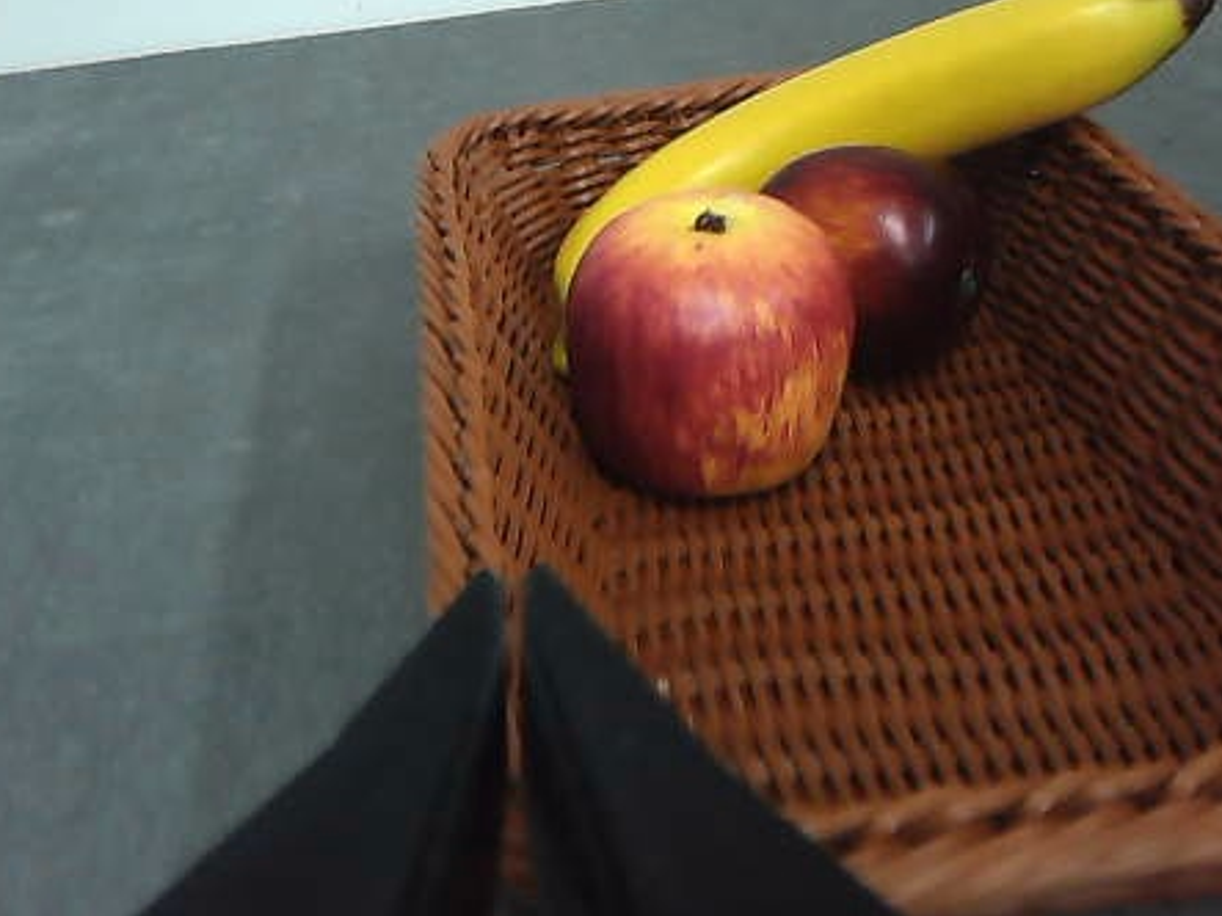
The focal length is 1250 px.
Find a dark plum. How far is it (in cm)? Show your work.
Location: (892, 241)
Edges: (847, 149), (945, 346)
Size in the image = √((945 − 847)² + (346 − 149)²) = 220 px
Real size ≈ 5.9 cm
Depth = focal length × real size ÷ size in the image = 1250 × 5.9 ÷ 220 = 33.5 cm
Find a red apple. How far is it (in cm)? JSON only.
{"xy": [710, 343], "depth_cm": 27.7}
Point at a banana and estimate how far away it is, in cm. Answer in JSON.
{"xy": [908, 89], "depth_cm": 35.6}
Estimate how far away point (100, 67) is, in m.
0.691
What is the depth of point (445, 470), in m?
0.250
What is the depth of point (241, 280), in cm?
45.9
